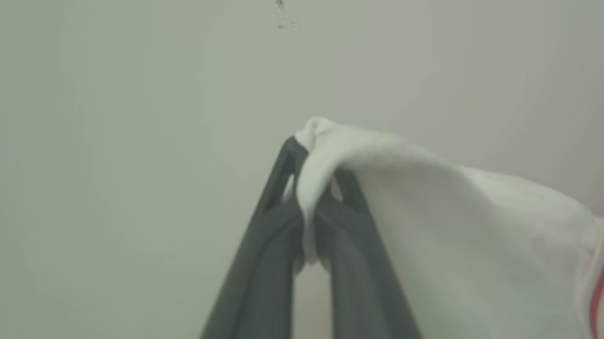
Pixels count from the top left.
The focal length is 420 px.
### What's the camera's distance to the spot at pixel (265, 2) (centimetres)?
25.4 centimetres

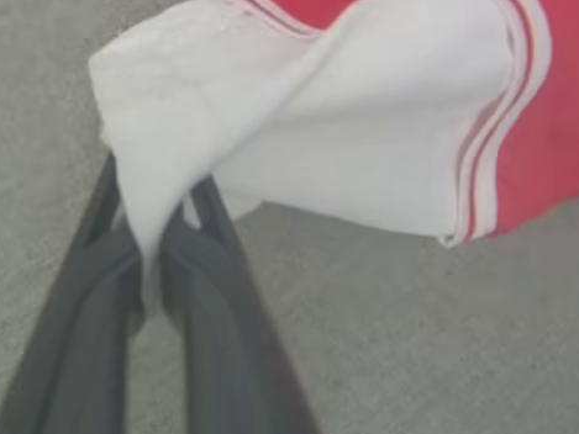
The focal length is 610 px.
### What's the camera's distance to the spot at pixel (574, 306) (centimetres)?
24.3 centimetres

